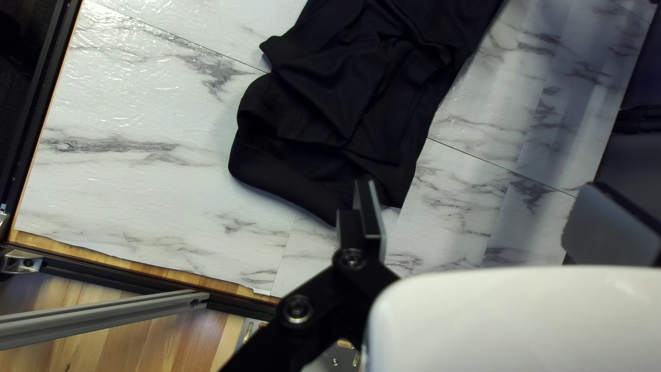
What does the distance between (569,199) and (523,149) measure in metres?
0.13

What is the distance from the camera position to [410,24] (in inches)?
18.45

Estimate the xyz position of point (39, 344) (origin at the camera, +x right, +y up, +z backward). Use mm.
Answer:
(-336, -187, -430)

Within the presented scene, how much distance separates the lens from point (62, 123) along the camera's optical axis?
15.95 inches

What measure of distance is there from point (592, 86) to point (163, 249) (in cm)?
69.1

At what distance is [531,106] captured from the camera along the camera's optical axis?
56.2 cm

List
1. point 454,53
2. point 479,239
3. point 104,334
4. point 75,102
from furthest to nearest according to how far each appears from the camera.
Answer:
point 479,239 > point 454,53 > point 104,334 > point 75,102

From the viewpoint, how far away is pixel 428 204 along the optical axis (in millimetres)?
537

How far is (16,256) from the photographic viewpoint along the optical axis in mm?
387

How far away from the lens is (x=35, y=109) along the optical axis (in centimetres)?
40.0

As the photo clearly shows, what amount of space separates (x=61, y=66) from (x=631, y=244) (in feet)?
1.66

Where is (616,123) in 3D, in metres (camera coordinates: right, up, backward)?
(0.494, 0.107, -0.610)

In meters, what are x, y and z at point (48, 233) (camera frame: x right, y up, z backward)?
(-0.313, -0.053, -0.414)

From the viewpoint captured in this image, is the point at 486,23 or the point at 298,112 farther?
the point at 486,23

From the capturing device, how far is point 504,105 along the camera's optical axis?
55.0 cm

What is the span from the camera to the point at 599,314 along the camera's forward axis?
0.07 metres

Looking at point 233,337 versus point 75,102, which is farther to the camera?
point 233,337

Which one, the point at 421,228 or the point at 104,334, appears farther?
the point at 421,228

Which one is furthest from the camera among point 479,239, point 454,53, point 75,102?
point 479,239

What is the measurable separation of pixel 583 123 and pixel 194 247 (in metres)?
0.63

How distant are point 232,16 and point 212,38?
1.44 inches

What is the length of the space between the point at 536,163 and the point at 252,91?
0.46m

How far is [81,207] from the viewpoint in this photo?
419mm
